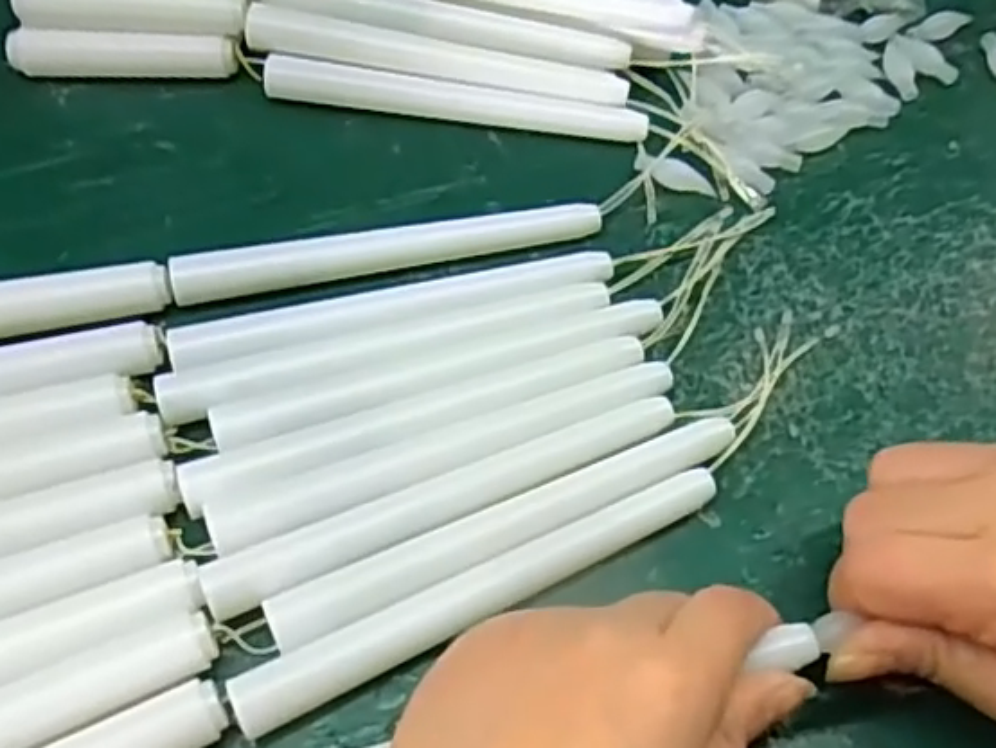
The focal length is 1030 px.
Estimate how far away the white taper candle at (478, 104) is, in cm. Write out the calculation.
Edges: (263, 75), (648, 131)
Physical size: about 15.0 cm
Size in the image = sqrt((648 - 263)^2 + (131 - 75)^2) = 389 px
Distance = focal length * physical size / size in the image = 1030 * 15.0 / 389 = 39.7 cm
